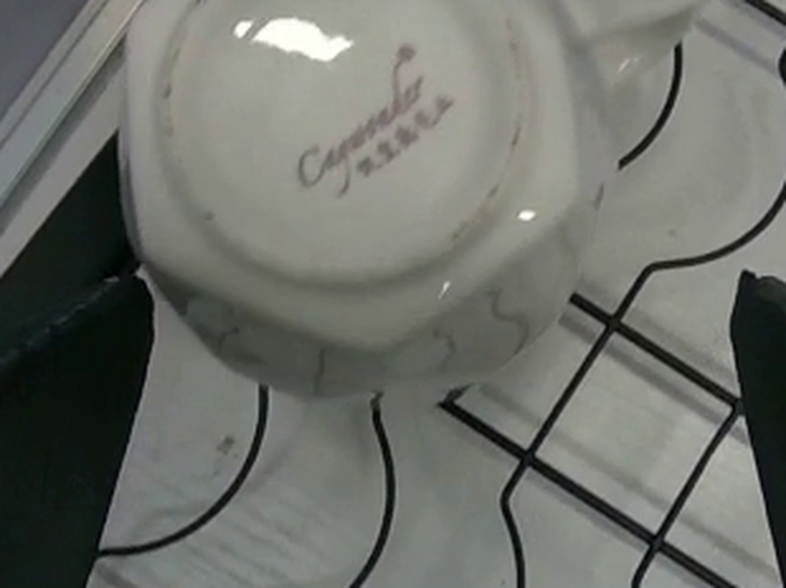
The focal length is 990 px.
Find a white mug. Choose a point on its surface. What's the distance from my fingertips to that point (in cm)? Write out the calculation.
Where the fingertips would meet: at (432, 351), depth: about 14.8 cm
White mug: at (358, 168), depth: about 12.4 cm
Ahead = object depth - fingertip depth = 12.4 - 14.8 = -2.4 cm
Right of the fingertips: about -0.8 cm
Down from the fingertips: about -2.7 cm
Straight-line distance = sqrt(ahead^2 + right^2 + down^2) = sqrt((-2.4)^2 + (-0.8)^2 + (-2.7)^2) = 3.7 cm
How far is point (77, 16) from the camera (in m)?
0.307
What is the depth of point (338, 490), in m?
0.240
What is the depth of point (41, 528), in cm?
11.9
